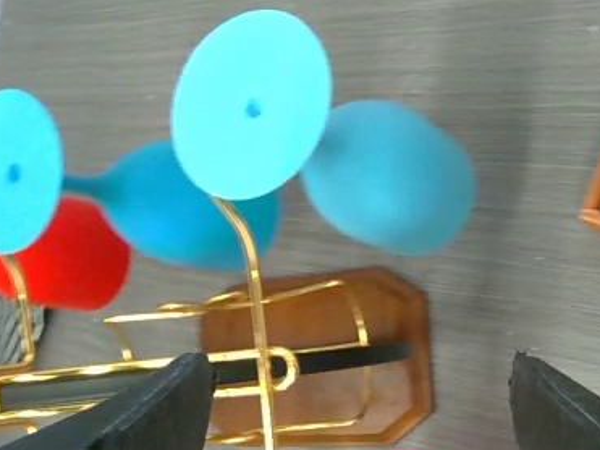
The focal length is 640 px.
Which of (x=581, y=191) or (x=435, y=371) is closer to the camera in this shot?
(x=581, y=191)

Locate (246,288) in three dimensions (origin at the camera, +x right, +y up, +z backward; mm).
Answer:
(-46, -56, -560)

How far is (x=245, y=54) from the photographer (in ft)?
0.864

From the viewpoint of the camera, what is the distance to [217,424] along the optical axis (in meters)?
0.548

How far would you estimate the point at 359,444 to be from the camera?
47.4 cm

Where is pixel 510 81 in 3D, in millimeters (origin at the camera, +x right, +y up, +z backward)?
(156, 106, -467)

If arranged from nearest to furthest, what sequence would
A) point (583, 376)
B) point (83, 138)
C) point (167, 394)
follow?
point (167, 394)
point (583, 376)
point (83, 138)

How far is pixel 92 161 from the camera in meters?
0.696

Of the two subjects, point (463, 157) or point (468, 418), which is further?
point (468, 418)

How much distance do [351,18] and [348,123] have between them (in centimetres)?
26.3

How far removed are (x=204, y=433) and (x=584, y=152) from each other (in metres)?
0.375

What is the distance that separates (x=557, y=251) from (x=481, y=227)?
5.9cm

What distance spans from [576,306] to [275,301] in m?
0.238

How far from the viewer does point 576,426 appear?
0.096 meters

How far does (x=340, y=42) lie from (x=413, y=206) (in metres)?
0.266

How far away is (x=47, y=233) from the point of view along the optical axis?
1.430ft

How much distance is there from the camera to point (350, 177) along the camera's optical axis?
31.4 cm

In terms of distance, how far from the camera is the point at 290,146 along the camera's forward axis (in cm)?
24.7

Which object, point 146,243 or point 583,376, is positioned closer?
point 146,243

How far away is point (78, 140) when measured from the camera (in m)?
0.713

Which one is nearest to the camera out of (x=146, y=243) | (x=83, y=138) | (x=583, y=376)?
(x=146, y=243)

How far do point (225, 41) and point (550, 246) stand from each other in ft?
0.911

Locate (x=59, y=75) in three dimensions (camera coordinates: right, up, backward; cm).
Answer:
(-26.2, 16.2, -74.6)
